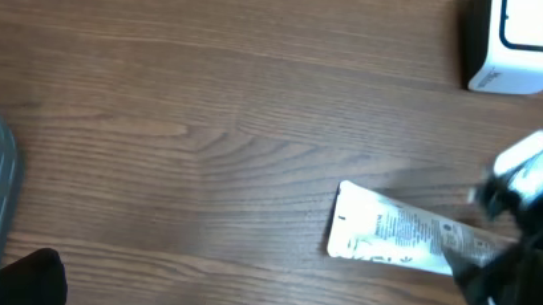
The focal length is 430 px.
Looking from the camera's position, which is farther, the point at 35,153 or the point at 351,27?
the point at 351,27

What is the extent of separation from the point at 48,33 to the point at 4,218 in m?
0.192

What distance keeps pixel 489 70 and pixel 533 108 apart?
0.303 ft

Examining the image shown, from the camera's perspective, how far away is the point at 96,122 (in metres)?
0.431

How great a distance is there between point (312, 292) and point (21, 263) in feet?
1.159

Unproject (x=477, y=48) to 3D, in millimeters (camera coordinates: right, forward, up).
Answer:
(217, 439, 109)

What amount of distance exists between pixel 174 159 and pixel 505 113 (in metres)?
0.359

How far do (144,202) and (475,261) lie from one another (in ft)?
1.077

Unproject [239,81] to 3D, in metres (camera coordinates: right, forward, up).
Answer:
(-0.033, 0.452, 0.075)

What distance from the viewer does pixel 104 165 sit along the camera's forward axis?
0.422 meters

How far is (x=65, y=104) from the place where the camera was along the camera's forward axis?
1.419ft

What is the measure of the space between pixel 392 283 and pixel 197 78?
0.281 metres

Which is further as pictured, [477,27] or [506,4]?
[477,27]

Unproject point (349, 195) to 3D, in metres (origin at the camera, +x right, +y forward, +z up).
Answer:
(0.078, 0.428, -0.042)

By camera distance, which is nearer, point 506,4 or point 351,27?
point 506,4

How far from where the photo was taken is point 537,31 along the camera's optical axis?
411 millimetres

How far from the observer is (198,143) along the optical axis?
433 mm

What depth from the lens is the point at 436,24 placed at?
48.5 cm

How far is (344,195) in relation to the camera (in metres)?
0.427

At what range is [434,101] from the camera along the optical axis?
18.22 inches

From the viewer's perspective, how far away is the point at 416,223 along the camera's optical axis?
1.413 feet
